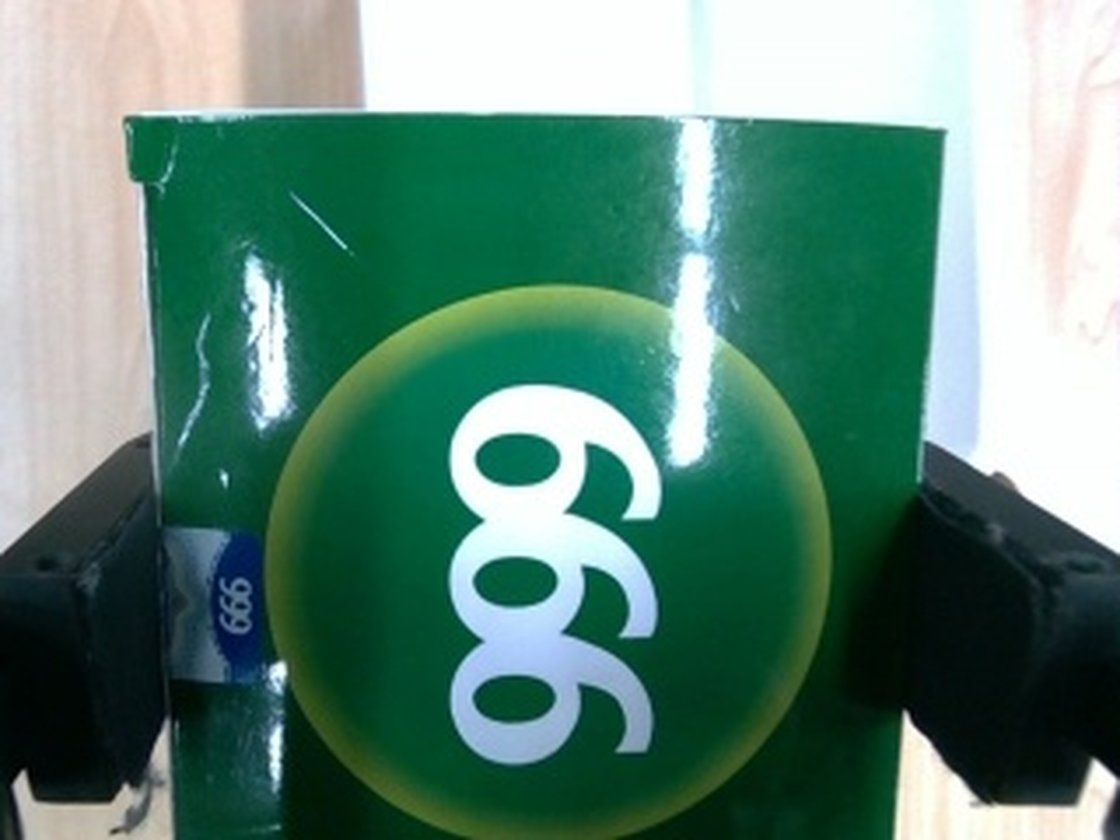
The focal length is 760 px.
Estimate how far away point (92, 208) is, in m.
0.289
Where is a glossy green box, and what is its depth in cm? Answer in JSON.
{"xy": [544, 334], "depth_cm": 7.3}
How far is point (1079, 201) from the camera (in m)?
0.376
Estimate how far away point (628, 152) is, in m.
0.071
